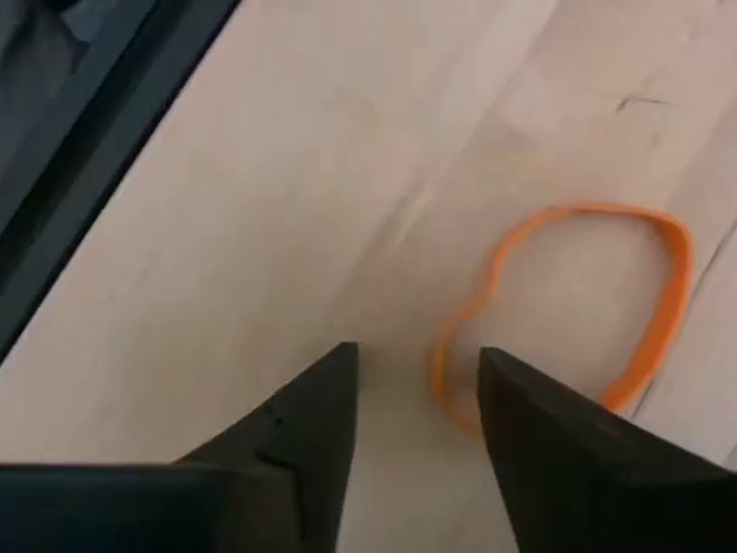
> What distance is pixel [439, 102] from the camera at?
about 10.2 centimeters
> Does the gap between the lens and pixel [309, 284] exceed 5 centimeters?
yep
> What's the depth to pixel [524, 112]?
about 10.3 centimeters
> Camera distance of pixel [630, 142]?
about 10.4 centimeters
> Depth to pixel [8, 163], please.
about 9.9 centimeters
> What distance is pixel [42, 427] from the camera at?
about 10.3 centimeters
